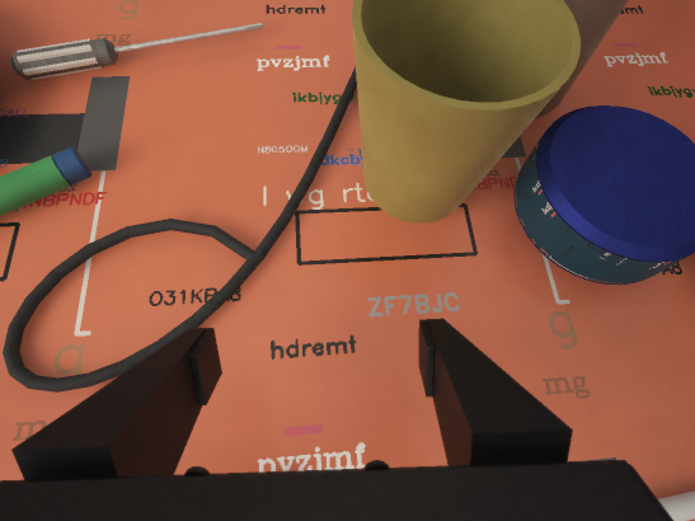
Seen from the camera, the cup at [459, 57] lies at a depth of 195 millimeters.
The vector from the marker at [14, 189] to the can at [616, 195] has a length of 267 millimeters.
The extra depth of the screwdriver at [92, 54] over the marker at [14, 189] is 39 millimeters.
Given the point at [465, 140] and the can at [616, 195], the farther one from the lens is the can at [616, 195].
